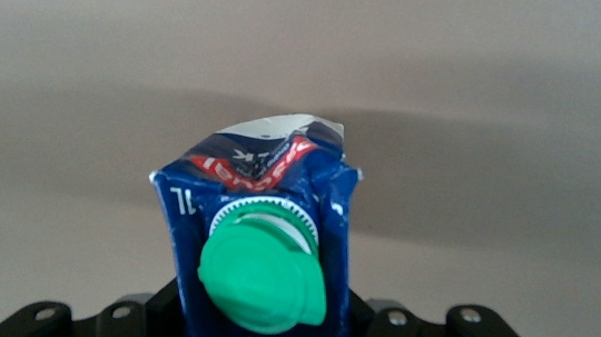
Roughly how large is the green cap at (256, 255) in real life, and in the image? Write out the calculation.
Actual size ≈ 3.2 cm
Opposite edges: (246, 201), (272, 332)
Size in the image = sqrt((272 - 246)^2 + (332 - 201)^2) = 134 px
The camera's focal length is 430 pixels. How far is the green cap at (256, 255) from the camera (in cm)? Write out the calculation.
Distance = focal length * actual size / size in the image = 430 * 3.2 / 134 = 10.3 cm
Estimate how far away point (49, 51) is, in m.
0.32
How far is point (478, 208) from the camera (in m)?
0.32
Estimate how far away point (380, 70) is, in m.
0.29
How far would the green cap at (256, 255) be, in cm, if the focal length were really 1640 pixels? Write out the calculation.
Distance = focal length * actual size / size in the image = 1640 * 3.2 / 134 = 39.2 cm
